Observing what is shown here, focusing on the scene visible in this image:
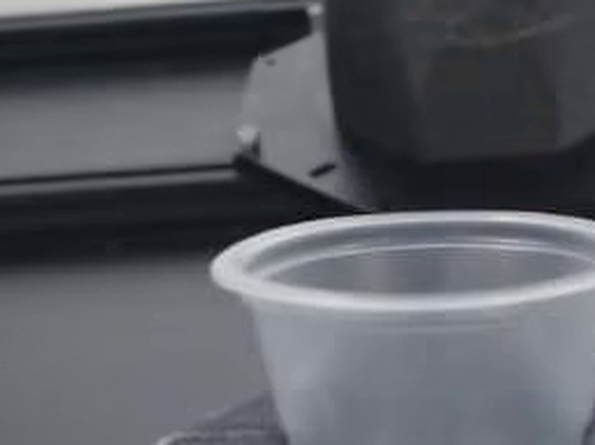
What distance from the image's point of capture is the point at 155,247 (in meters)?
0.570

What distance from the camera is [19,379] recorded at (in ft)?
1.663

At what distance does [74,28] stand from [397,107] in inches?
9.88

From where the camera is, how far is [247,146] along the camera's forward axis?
0.578m

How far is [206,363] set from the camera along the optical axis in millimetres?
497

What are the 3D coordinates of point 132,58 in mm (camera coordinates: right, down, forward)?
(-79, -79, 739)

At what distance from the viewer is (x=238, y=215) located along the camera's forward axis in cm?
58.4

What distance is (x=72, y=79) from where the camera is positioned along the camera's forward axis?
2.354 feet

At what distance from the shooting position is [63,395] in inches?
19.45

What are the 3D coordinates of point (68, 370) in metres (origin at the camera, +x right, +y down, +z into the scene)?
(-0.077, 0.050, 0.507)

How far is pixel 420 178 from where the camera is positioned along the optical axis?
541 mm

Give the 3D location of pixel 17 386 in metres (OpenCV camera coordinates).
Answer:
(-0.094, 0.055, 0.504)

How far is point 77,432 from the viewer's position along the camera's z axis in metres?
0.475

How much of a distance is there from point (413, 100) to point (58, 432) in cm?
17.5
